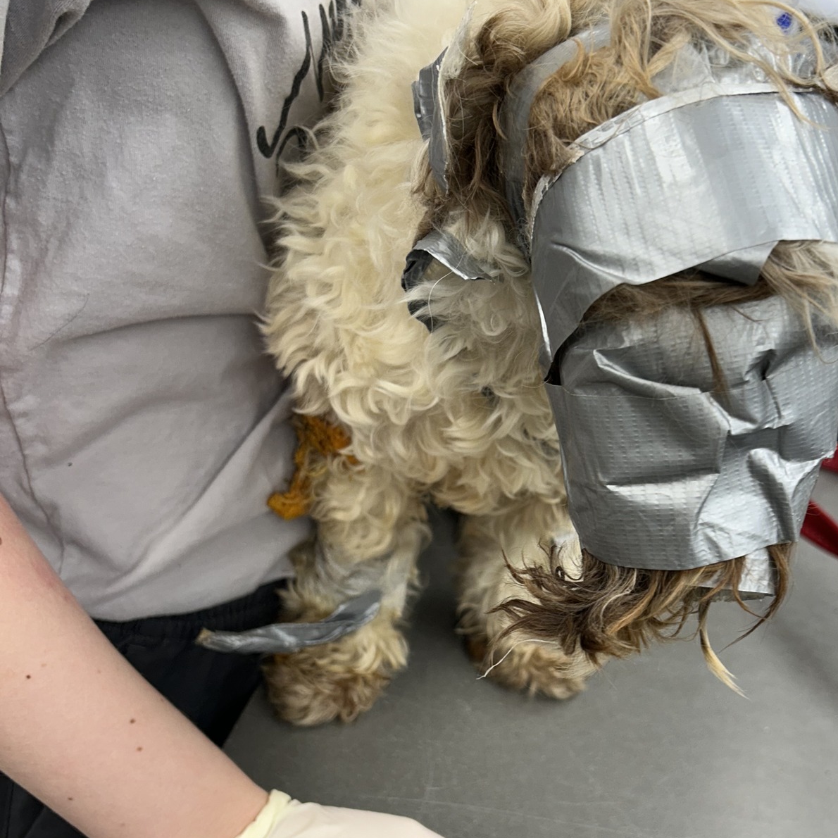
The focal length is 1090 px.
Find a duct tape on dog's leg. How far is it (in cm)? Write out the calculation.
Location: (297, 631)
Edge pixels: (196, 643), (378, 610)
Size in pixels = √((378 − 196)² + (643 − 610)²) = 185 px
Physical size ≈ 9.0 cm
Depth = focal length × physical size ÷ size in pixels = 1090 × 9.0 ÷ 185 = 53.0 cm
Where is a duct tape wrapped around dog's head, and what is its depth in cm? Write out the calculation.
Location: (658, 374)
Edge pixels: (602, 28), (744, 590)
Size in pixels = √((744 − 602)² + (590 − 28)²) = 580 px
Physical size ≈ 17.9 cm
Depth = focal length × physical size ÷ size in pixels = 1090 × 17.9 ÷ 580 = 33.6 cm
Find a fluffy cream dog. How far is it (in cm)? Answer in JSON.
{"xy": [486, 331], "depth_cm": 40.7}
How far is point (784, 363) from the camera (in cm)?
34.7
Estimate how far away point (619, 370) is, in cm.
33.5
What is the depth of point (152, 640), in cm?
50.2
